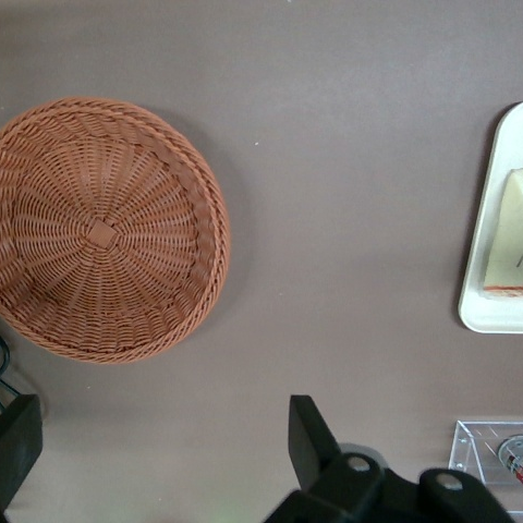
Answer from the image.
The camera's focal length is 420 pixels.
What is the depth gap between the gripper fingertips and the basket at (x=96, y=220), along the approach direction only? 331 mm
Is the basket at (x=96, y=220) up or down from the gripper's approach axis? Up
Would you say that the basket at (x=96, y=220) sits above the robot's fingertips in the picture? Yes
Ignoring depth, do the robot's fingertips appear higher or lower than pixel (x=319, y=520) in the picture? Higher
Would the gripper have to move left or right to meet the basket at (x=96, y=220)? Left
